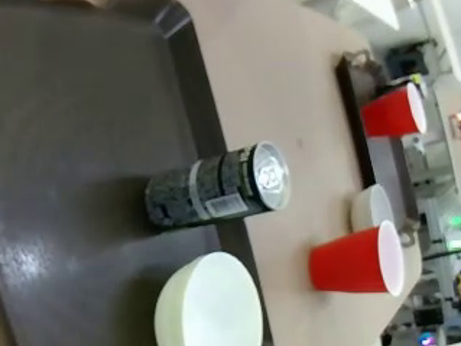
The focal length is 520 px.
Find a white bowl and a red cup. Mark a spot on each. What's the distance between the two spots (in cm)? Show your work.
White bowl: at (208, 307), depth ≈ 40.3 cm
Red cup: at (363, 261), depth ≈ 63.1 cm
Difference in the image plane ≈ 19.9 cm
Depth difference = 63.1 - 40.3 = 22.8 cm
Distance = √(difference in the image plane² + depth difference²) = √(19.9² + 22.8²) = 30.3 cm
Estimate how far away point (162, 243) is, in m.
0.449
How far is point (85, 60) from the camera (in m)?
0.409
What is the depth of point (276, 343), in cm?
58.7
